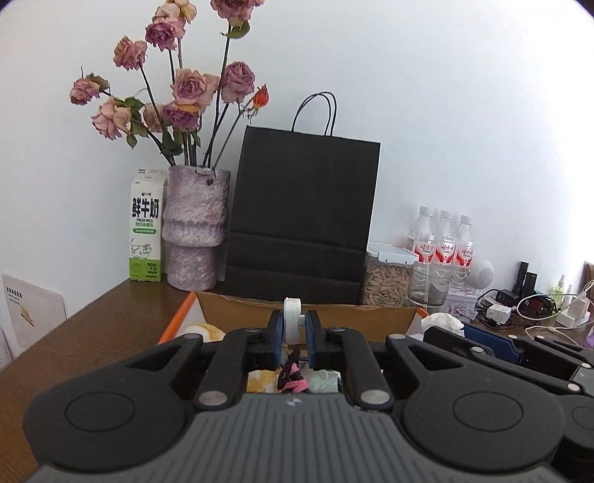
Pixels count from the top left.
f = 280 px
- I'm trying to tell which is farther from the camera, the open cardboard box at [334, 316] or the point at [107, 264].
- Probably the point at [107, 264].
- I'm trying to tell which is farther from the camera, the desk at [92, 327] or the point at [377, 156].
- Probably the point at [377, 156].
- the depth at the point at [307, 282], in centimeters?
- Close to 50.8cm.
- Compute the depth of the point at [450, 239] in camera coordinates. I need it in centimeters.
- Around 57.5cm.
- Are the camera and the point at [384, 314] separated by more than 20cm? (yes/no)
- yes
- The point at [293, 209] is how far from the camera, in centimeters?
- I'd say 49.0cm.
